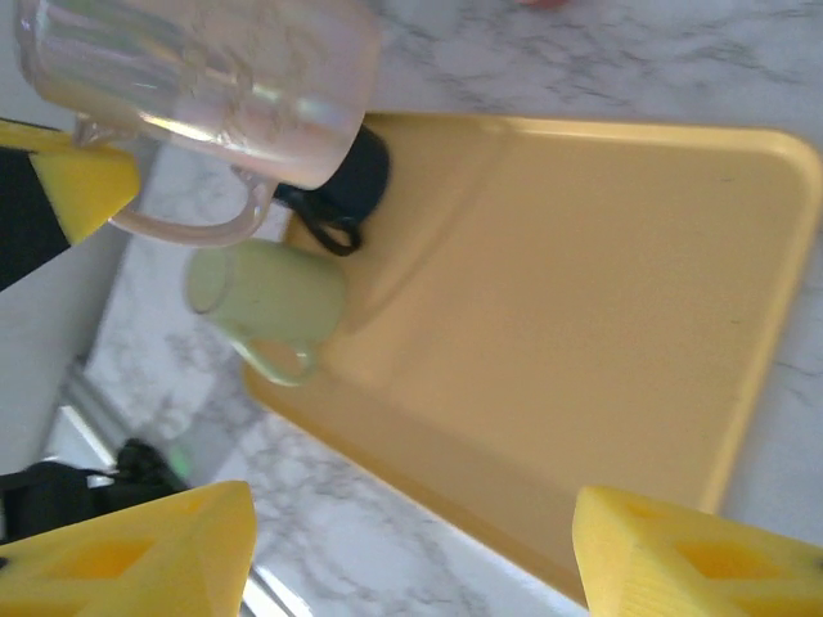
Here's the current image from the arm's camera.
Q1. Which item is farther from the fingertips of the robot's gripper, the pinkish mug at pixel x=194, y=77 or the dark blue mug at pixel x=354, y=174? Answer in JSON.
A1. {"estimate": "dark blue mug"}

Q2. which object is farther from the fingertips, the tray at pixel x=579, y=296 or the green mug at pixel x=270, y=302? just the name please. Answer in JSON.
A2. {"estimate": "green mug"}

